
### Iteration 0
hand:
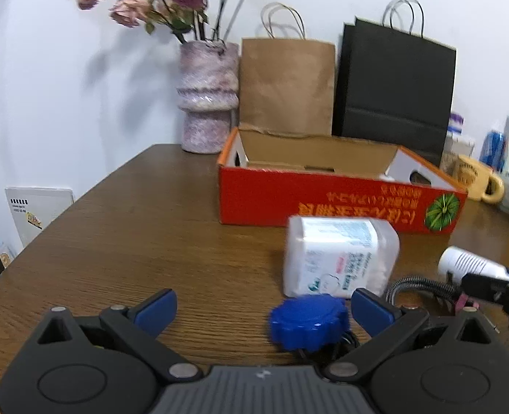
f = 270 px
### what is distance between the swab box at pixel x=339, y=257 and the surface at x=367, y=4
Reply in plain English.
Around 25.5 inches.


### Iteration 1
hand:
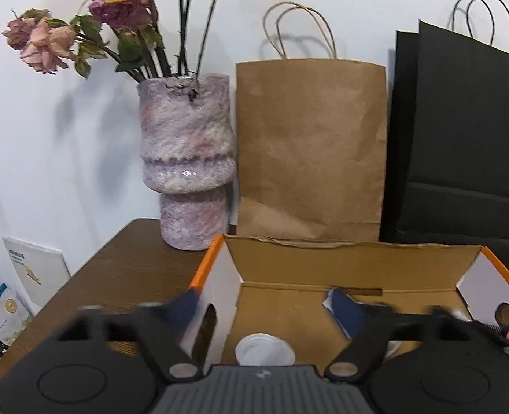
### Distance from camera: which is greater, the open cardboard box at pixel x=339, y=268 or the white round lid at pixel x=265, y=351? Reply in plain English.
The open cardboard box, it's more distant.

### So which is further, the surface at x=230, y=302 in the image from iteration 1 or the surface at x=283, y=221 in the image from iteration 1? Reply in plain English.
The surface at x=283, y=221 in the image from iteration 1 is further away.

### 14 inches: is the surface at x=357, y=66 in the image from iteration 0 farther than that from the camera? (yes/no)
yes

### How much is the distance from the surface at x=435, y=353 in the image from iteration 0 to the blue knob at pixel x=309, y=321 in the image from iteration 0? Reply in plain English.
Roughly 4.1 inches in a straight line.

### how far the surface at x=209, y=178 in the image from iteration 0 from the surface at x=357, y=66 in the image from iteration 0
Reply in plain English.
Around 14.6 inches, point to point.

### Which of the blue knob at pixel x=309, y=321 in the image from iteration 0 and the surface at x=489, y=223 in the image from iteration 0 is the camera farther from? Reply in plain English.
The surface at x=489, y=223 in the image from iteration 0 is further away.

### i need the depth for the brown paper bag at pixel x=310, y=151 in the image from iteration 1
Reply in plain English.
It's about 13.8 inches away.

